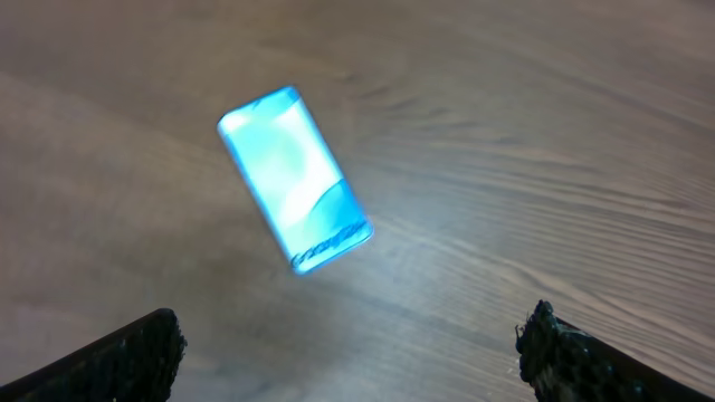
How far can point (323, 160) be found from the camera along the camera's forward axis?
322 millimetres

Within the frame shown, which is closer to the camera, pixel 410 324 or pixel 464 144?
pixel 410 324

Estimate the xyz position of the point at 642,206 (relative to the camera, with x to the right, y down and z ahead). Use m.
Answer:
(0.289, 0.005, 0.365)

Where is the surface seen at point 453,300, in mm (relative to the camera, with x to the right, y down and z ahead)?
(84, 89, 325)

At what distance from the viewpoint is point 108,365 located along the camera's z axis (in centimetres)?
7.0

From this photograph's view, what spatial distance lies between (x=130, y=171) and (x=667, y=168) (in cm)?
52.5

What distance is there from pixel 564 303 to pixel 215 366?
1.033 feet

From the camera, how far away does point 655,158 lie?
0.377m

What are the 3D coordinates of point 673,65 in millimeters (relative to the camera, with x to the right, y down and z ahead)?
(350, -152, 400)

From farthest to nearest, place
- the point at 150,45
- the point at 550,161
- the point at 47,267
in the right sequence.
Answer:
the point at 550,161 → the point at 150,45 → the point at 47,267

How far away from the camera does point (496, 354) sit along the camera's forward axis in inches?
12.66

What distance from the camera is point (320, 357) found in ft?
0.993

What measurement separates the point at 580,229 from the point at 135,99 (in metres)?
0.432

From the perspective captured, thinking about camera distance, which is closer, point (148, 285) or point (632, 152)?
point (148, 285)

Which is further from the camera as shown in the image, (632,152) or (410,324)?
(632,152)

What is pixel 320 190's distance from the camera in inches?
12.48

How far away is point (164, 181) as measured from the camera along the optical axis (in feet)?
1.021

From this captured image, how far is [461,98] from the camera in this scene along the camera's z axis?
1.180 feet

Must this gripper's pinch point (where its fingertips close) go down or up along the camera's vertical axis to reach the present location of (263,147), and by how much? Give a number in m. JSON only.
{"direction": "up", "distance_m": 0.081}

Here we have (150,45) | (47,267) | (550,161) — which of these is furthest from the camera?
(550,161)

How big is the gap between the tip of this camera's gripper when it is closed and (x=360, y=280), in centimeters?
22.5

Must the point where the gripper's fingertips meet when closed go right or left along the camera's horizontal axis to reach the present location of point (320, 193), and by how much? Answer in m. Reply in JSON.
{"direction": "left", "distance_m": 0.033}

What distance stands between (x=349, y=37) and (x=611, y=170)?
0.298 metres

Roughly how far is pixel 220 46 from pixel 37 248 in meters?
0.230

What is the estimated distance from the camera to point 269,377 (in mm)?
295

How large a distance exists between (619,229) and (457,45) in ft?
0.807

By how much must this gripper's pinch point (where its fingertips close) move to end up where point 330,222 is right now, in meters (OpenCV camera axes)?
(-0.024, -0.015, 0.218)
